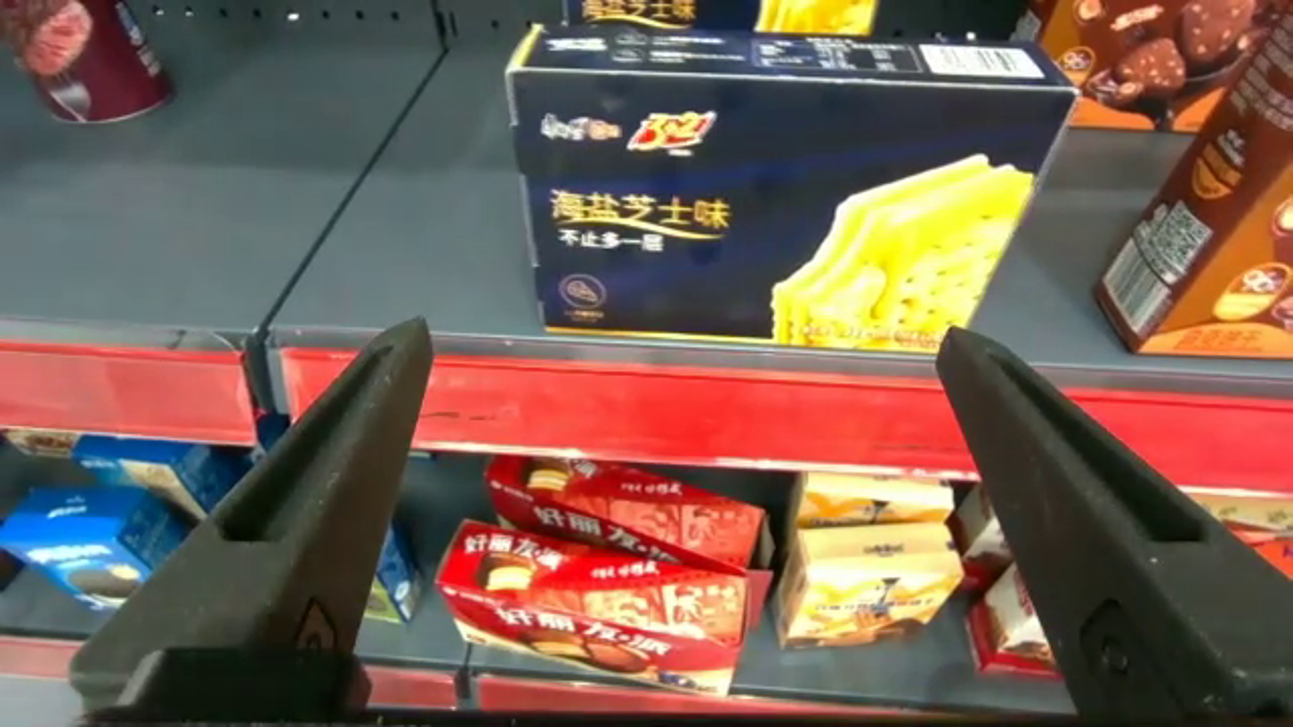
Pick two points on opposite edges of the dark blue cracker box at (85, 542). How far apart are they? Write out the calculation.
Physical size ≈ 8.8 cm
Opposite edges: (58, 583), (122, 487)
Size in the image = √((122 - 58)² + (583 - 487)²) = 115 px
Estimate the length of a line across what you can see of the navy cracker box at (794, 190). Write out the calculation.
Physical size ≈ 15.3 cm
Opposite edges: (525, 178), (1030, 201)
Size in the image = √((1030 - 525)² + (201 - 178)²) = 506 px
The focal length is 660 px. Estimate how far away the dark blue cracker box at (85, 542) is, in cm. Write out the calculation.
Depth = focal length × physical size / size in the image = 660 × 8.8 / 115 = 50.5 cm
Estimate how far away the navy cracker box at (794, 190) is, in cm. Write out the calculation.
Depth = focal length × physical size / size in the image = 660 × 15.3 / 506 = 20.0 cm
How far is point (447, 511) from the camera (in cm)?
64.2
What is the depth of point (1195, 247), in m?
0.212
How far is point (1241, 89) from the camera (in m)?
0.198
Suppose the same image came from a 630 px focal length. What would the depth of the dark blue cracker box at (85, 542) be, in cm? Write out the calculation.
Depth = focal length × physical size / size in the image = 630 × 8.8 / 115 = 48.2 cm
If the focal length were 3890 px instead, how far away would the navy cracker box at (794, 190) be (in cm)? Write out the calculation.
Depth = focal length × physical size / size in the image = 3890 × 15.3 / 506 = 117.6 cm
